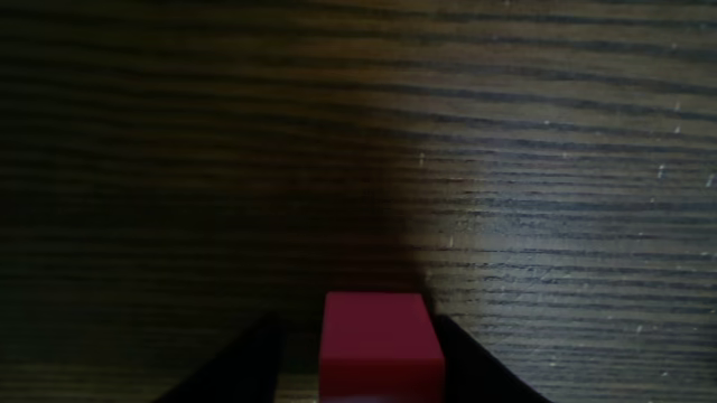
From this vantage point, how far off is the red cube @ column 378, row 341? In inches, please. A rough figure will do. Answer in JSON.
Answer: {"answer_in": 3}
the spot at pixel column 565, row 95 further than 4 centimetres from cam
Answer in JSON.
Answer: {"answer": true}
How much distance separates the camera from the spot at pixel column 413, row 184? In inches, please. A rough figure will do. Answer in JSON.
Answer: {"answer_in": 4}
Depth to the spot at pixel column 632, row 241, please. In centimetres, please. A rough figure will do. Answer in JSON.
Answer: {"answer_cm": 9}
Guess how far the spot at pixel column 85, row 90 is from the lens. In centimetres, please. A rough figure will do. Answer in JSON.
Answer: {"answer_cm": 8}
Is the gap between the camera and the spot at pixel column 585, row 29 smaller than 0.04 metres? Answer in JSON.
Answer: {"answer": false}
